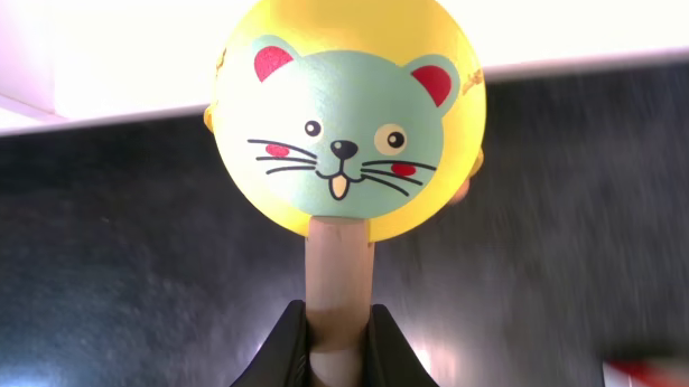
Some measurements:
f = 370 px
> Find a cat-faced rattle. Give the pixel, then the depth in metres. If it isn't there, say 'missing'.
(347, 126), 0.07 meters
